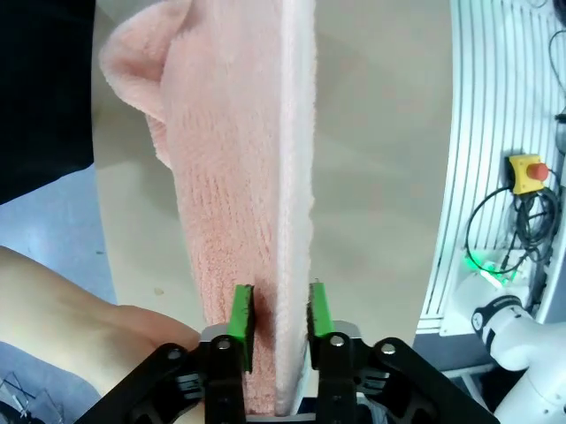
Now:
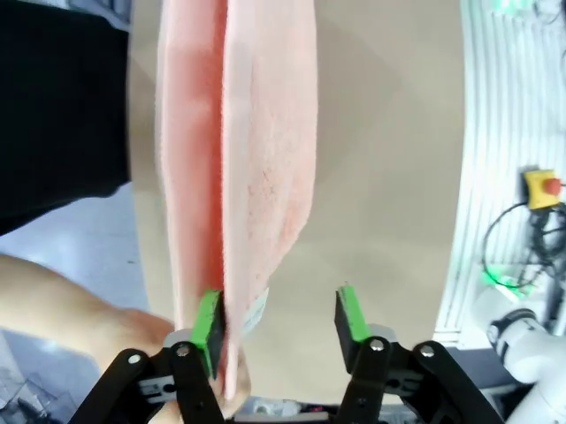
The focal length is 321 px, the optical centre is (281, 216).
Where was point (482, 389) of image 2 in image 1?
[462, 371]
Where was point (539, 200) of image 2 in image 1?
[525, 184]
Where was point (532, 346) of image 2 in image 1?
[520, 334]
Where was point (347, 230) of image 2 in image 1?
[327, 218]
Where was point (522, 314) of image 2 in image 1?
[507, 300]
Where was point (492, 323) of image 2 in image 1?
[476, 310]
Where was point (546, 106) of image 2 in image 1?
[531, 90]
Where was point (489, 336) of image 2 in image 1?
[474, 324]
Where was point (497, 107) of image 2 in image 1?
[482, 89]
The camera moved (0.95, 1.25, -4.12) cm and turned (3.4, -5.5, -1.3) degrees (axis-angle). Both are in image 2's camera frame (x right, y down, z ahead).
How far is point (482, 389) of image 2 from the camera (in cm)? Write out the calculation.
In image 1: (462, 371)
Lens distortion: too large to triangulate
Depth by eye ~ 171.4 cm
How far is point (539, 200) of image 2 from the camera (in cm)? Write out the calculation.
In image 1: (525, 184)
Lens distortion: too large to triangulate
Depth by eye ~ 53.0 cm
